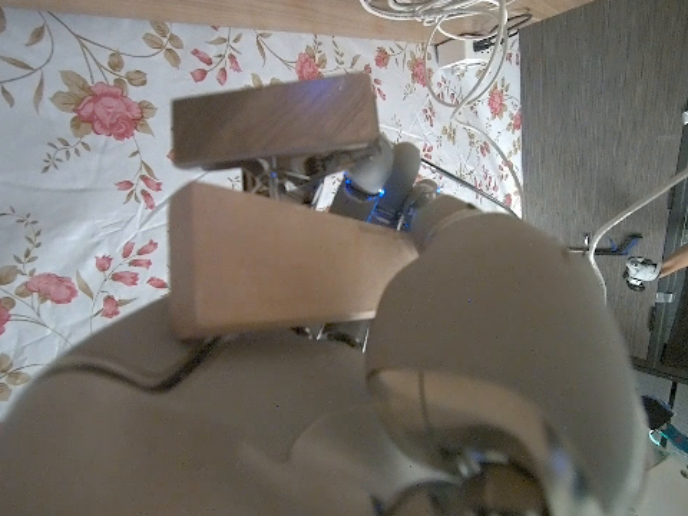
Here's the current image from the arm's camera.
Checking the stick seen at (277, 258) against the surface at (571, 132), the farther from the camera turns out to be the surface at (571, 132).
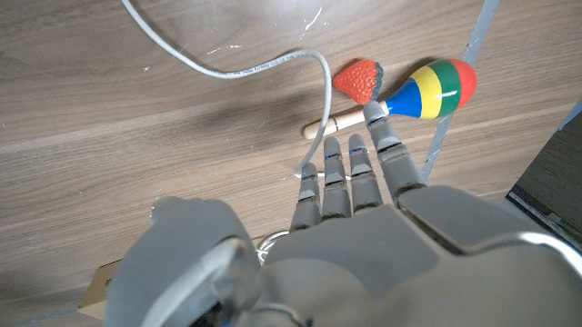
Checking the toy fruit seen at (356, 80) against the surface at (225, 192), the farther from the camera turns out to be the surface at (225, 192).
